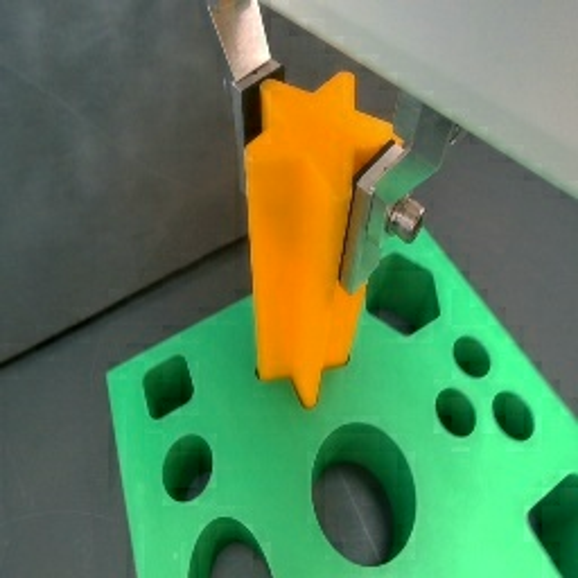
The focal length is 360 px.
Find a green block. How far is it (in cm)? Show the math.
Position in the image: (468, 443)
Edges: (111, 405), (563, 405)
Apparent size = 563 - 111 = 452 px
Actual size ≈ 25.5 cm
Distance from the camera = focal length × actual size / apparent size = 360 × 25.5 / 452 = 20.3 cm
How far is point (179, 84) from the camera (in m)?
0.290
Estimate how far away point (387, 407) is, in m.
0.198
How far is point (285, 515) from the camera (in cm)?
17.3
